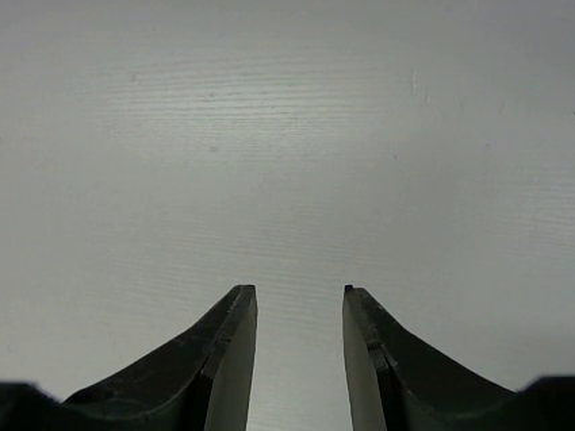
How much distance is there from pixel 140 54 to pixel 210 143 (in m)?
0.088

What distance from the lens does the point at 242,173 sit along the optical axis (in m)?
0.372

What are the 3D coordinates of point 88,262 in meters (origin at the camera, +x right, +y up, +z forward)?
(-0.154, -0.037, 0.413)

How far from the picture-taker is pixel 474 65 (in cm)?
32.4

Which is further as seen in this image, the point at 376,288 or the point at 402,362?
the point at 376,288

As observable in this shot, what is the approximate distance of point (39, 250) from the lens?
16.81 inches

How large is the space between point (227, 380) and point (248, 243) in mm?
280

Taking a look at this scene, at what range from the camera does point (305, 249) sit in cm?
36.0

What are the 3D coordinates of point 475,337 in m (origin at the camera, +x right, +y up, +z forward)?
(0.117, -0.076, 0.328)

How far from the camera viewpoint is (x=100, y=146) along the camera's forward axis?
0.407m

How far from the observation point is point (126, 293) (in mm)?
404

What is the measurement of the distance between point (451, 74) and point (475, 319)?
0.153 metres

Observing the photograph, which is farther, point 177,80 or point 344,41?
point 177,80

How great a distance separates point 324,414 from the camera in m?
0.359

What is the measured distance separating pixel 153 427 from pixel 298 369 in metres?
0.326

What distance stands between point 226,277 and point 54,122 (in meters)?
0.186

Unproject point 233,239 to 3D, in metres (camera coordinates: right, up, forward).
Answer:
(-0.038, -0.017, 0.376)

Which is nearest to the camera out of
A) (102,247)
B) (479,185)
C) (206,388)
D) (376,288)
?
(206,388)

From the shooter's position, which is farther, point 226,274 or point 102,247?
point 102,247

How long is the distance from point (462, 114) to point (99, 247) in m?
0.279

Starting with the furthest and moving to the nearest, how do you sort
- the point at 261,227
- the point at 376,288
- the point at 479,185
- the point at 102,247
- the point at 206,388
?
1. the point at 102,247
2. the point at 261,227
3. the point at 376,288
4. the point at 479,185
5. the point at 206,388

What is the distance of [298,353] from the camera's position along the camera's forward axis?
0.364m

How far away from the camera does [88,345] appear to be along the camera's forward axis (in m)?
0.416
